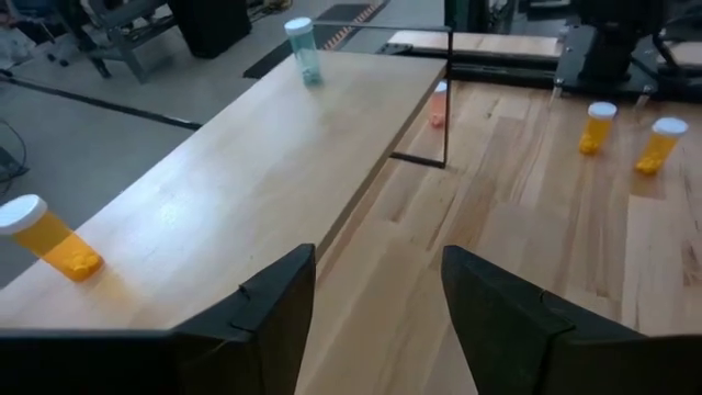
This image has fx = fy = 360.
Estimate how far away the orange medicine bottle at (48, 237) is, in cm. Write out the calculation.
Real size ≈ 2.6 cm
Endpoints: (38, 255), (60, 220)
Size in the image = sqrt((60 - 38)^2 + (255 - 220)^2) = 41 px
Depth = focal length * real size / size in the image = 360 * 2.6 / 41 = 22.8 cm
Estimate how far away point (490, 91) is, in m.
0.577
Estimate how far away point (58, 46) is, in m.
3.615
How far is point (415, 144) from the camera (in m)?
0.519
